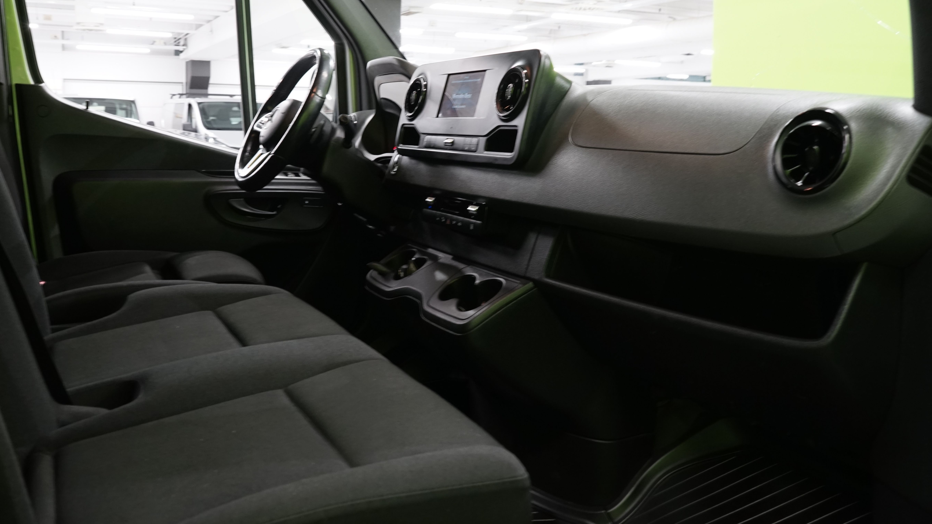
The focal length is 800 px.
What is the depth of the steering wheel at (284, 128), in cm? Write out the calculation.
Edge pixels: (330, 55), (239, 186)
Physical size ≈ 38.4 cm
Size in pixels = √((330 − 239)² + (186 − 55)²) = 160 px
Depth = focal length × physical size / size in pixels = 800 × 38.4 / 160 = 192.0 cm
